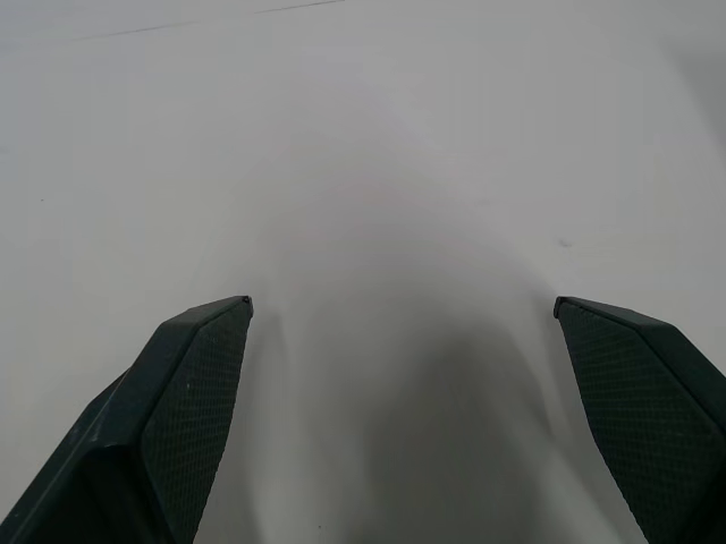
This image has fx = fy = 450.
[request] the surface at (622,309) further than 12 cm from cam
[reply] Nope.
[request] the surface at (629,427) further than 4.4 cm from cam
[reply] Yep.
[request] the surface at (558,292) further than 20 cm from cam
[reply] Nope.
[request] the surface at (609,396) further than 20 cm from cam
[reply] Nope.
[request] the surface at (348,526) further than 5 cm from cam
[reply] Yep.
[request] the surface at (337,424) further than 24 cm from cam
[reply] Nope.
